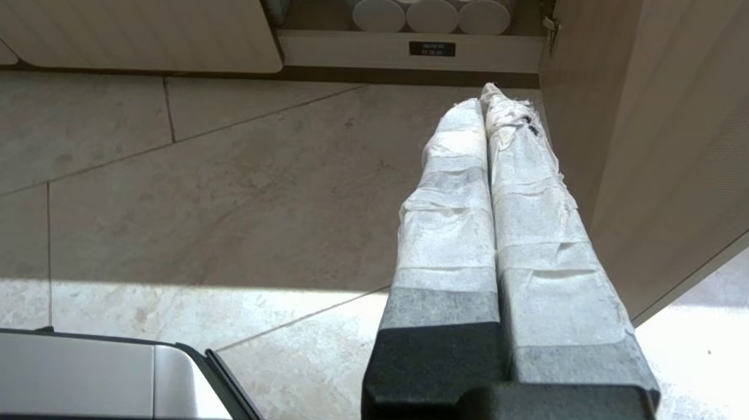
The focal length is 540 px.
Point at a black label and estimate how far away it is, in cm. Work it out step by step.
Position in the image: (421, 49)
Edges: (410, 48), (455, 49)
Size in the image = sqrt((455 - 410)**2 + (49 - 48)**2) = 45 px
True size ~ 6.9 cm
Depth = focal length * true size / size in the image = 540 * 6.9 / 45 = 82.8 cm
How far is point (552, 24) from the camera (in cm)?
74.5
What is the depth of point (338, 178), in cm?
81.2
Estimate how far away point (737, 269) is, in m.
0.758
